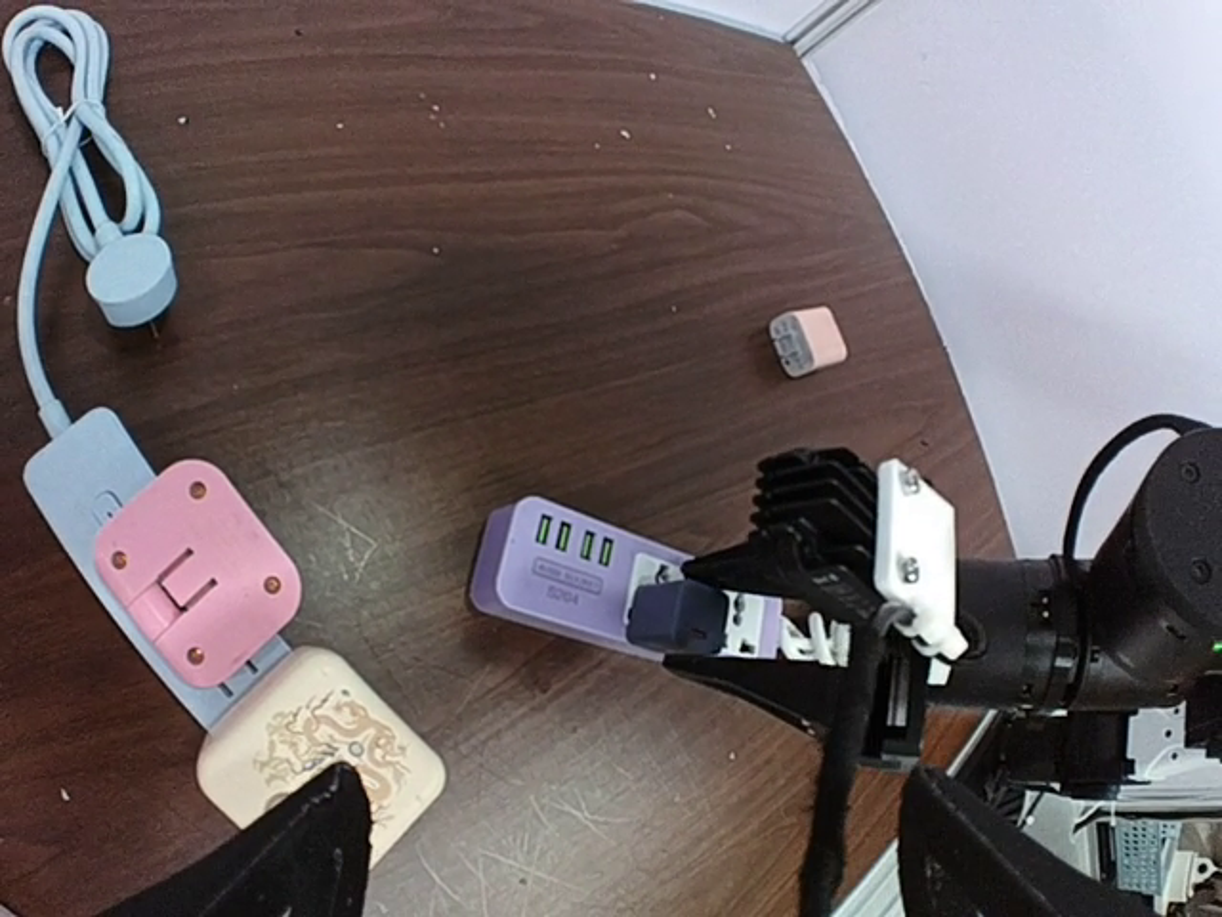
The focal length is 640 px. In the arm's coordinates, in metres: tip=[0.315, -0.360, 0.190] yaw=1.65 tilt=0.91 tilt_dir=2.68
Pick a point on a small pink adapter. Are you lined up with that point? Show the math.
Small pink adapter: pixel (188, 558)
Where the gripper would land if lowered straight down: (387, 719)
Error right in the picture ≈ -0.083 m
Error up in the picture ≈ 0.048 m
Picture right, in the arm's axes = (cos(yaw), sin(yaw)) = (cos(1.65), sin(1.65)) = (-0.079, 0.997)
Picture up, in the arm's axes = (-sin(yaw), cos(yaw)) = (-0.997, -0.079)
Move = error right × picture right + error up × picture up = -0.083 × (-0.079, 0.997) + 0.048 × (-0.997, -0.079) = (-0.041, -0.087) m
New position = tip + move = (0.315, -0.360) + (-0.041, -0.087) = (0.274, -0.447) m
Distance to move = √((-0.041)² + (-0.087)²) = 0.096 m
Lined up (within 0.02 m)? 0.096 ≥ 0.02, so no
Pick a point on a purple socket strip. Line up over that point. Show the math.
Purple socket strip: pixel (558, 572)
Where the gripper would land if lowered straight down: (387, 719)
Error right in the picture ≈ 0.061 m
Error up in the picture ≈ 0.065 m
Picture right, in the arm's axes = (cos(yaw), sin(yaw)) = (cos(1.65), sin(1.65)) = (-0.079, 0.997)
Picture up, in the arm's axes = (-sin(yaw), cos(yaw)) = (-0.997, -0.079)
Move = error right × picture right + error up × picture up = 0.061 × (-0.079, 0.997) + 0.065 × (-0.997, -0.079) = (-0.070, 0.056) m
New position = tip + move = (0.315, -0.360) + (-0.070, 0.056) = (0.245, -0.304) m
Distance to move = √((-0.070)² + 0.056²) = 0.090 m
Already lined up (within 0.02 m)? 0.090 ≥ 0.02, so no
